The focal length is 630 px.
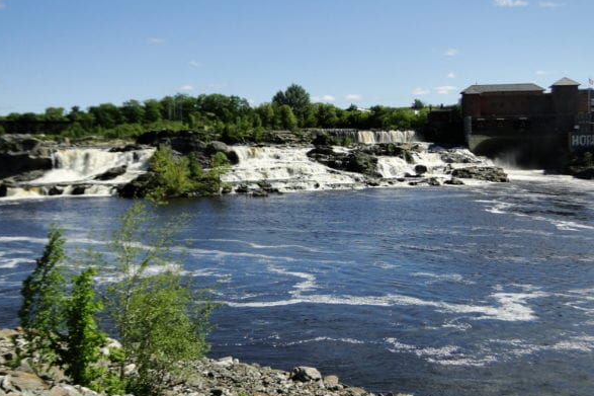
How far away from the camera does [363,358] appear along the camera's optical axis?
2050 centimetres

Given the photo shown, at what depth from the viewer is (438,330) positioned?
2294 centimetres

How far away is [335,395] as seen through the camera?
54.8 feet

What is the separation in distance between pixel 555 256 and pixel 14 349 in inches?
1147

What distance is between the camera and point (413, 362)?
2003 cm

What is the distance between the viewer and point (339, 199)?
63.4 m

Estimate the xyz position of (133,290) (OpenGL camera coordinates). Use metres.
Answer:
(-3.97, -2.23, -15.33)

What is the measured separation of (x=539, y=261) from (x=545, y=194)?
33.8m

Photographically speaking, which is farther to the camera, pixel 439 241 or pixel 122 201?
pixel 122 201

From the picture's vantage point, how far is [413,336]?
22338 millimetres

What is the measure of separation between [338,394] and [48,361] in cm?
738

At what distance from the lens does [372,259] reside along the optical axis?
35200 mm

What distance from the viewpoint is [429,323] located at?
2374cm

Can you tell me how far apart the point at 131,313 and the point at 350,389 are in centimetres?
649

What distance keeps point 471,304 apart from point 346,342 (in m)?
7.04

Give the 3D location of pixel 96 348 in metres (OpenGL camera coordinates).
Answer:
(-4.37, -3.29, -13.80)

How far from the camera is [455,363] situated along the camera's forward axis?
19.8 m

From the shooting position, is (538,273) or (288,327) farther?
(538,273)

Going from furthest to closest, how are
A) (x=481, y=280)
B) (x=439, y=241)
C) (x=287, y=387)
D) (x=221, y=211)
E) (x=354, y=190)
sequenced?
(x=354, y=190) → (x=221, y=211) → (x=439, y=241) → (x=481, y=280) → (x=287, y=387)

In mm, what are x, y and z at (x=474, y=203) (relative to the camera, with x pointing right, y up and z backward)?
(16531, -474, -59053)

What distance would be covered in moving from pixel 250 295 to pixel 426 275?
912 cm

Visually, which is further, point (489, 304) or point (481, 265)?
point (481, 265)

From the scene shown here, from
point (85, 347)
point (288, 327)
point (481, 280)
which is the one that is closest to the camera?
point (85, 347)
